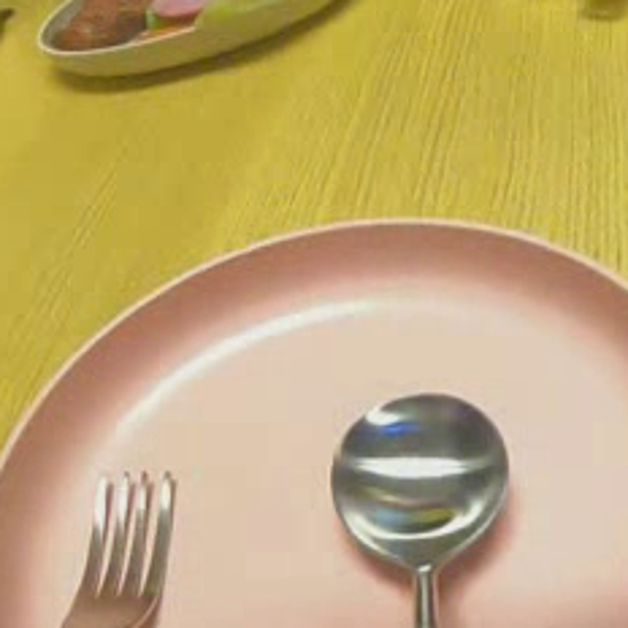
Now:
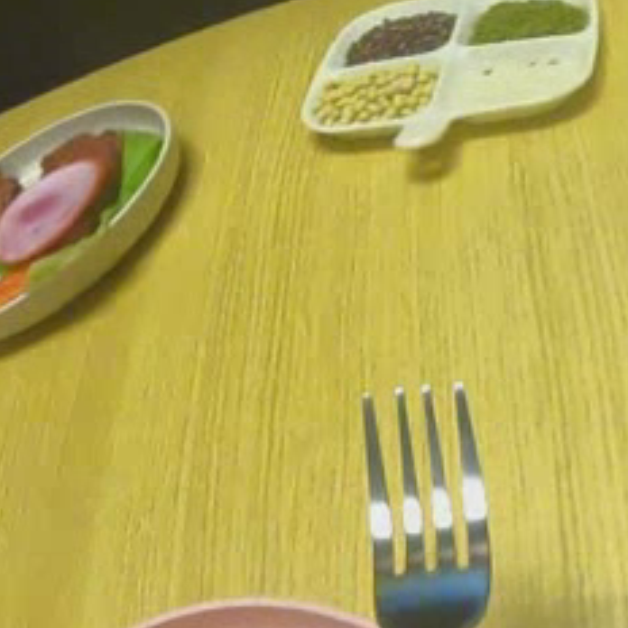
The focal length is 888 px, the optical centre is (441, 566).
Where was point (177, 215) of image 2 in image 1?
[348, 6]
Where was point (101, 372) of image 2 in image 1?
[244, 108]
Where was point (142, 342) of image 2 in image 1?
[295, 89]
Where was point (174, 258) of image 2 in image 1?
[338, 36]
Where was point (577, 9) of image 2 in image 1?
out of view
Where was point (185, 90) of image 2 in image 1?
out of view
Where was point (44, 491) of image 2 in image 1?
[163, 187]
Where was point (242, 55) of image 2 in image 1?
out of view
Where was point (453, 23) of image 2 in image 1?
out of view
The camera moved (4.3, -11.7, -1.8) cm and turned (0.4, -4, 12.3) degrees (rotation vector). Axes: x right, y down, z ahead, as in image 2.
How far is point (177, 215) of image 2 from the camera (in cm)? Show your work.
In image 1: (348, 6)
Lens distortion: too large to triangulate
Estimated depth ~ 42.3 cm
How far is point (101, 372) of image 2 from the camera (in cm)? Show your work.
In image 1: (244, 108)
Lens distortion: too large to triangulate
Estimated depth ~ 38.0 cm
